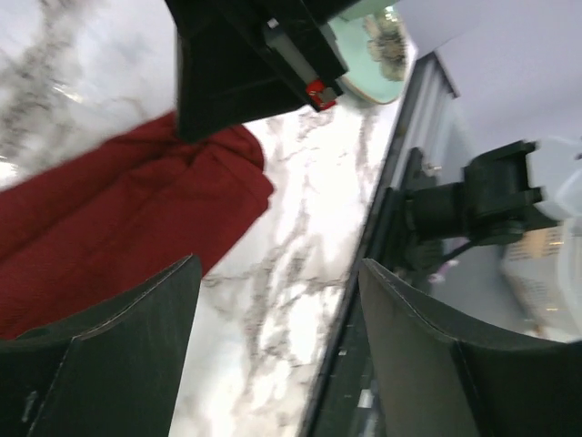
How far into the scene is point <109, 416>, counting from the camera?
8 cm.
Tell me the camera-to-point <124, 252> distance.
18 cm.
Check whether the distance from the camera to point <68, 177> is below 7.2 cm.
No.
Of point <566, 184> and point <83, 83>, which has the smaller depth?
Point <83, 83>.
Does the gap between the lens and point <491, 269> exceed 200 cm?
No.
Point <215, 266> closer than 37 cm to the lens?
Yes.
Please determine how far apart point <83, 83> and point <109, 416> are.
19 cm.
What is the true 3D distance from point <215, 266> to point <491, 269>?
57 cm.
